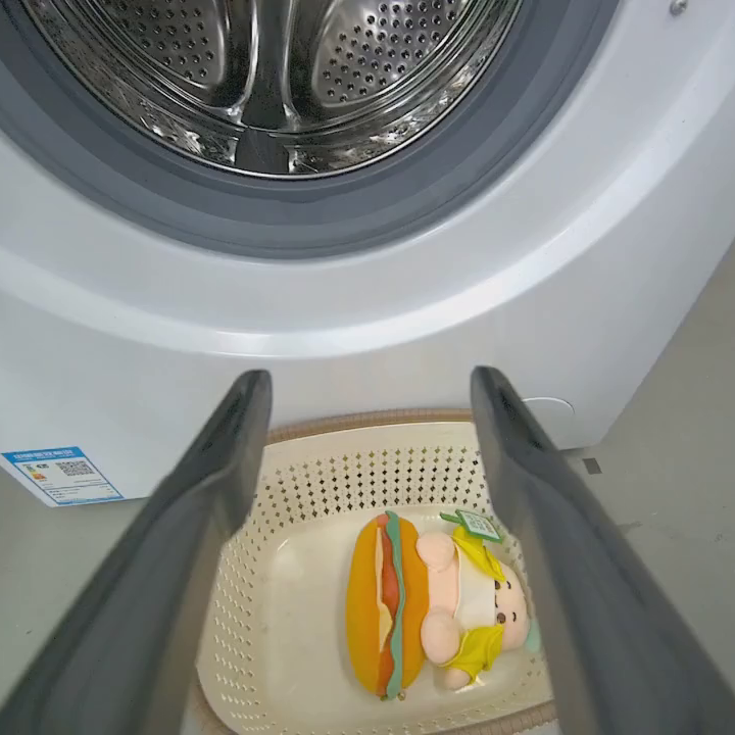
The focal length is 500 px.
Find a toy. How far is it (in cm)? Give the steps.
Pixel: (435, 595)
Edges: (427, 533), (449, 688)
Apparent size = sqrt((449 - 427)**2 + (688 - 533)**2) = 157 px
Physical size ~ 12.7 cm
Distance = focal length * physical size / apparent size = 500 * 12.7 / 157 = 40.4 cm
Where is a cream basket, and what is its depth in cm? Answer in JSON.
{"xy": [358, 466], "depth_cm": 49.4}
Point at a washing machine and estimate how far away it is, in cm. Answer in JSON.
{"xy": [358, 195], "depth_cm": 34.6}
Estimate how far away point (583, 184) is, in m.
0.323
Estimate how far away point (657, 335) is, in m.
0.425
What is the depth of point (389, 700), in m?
0.433
